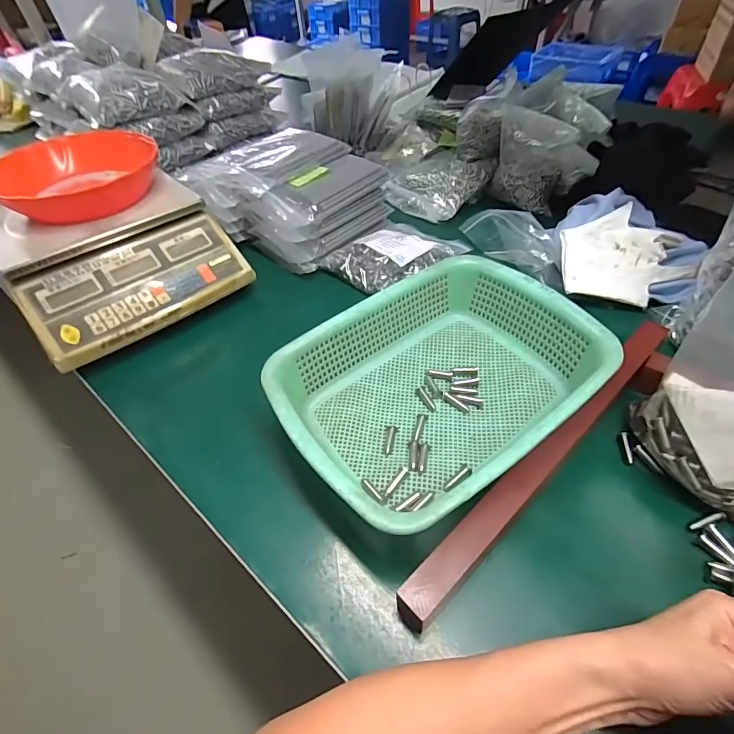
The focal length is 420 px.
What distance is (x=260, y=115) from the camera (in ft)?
2.929

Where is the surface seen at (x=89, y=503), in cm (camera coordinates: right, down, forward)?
(-108.5, 53.6, 164.0)

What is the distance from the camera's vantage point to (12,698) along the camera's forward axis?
1.252 meters

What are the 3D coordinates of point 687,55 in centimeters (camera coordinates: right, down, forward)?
(146.1, -141.9, 190.7)

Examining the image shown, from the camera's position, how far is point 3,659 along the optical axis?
1290mm

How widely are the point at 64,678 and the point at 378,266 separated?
67.72 inches

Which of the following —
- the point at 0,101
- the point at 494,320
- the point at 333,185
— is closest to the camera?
the point at 494,320

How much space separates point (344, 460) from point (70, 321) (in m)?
0.360

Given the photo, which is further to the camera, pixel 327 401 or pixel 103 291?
pixel 103 291

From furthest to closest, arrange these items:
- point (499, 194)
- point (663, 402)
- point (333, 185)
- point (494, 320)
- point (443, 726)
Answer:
point (499, 194) > point (333, 185) > point (494, 320) > point (663, 402) > point (443, 726)

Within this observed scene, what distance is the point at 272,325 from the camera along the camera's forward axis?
0.594 m

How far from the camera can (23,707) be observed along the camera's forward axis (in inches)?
49.65

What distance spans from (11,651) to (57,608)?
151 mm

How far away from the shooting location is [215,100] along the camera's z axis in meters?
0.811

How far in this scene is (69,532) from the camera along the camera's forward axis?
164.9 cm

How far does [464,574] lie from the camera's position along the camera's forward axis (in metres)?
0.303

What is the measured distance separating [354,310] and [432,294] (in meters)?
0.106

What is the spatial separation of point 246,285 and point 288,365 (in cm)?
22.2

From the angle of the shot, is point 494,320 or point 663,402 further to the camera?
point 494,320

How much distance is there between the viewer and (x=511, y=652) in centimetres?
25.2

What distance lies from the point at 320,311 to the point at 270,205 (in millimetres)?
160

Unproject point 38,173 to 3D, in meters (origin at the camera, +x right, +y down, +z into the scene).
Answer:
(-0.450, -0.265, 0.573)

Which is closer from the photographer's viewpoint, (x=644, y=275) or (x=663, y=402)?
(x=663, y=402)
